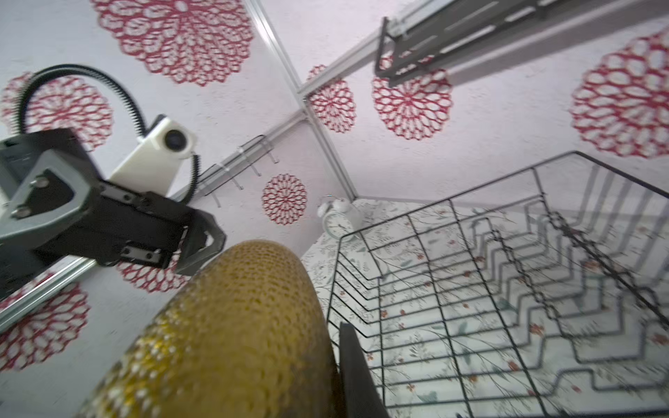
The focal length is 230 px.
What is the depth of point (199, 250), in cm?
25.7
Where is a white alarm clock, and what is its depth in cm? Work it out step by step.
Position in the image: (342, 216)
Endpoints: (322, 222), (354, 205)
Span in pixels = √((354 − 322)² + (222 − 205)²) = 36 px
Actual span ≈ 10.9 cm
Distance = focal length × actual span ÷ span in pixels = 230 × 10.9 ÷ 36 = 69.6 cm
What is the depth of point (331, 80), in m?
0.70
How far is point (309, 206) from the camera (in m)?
0.89
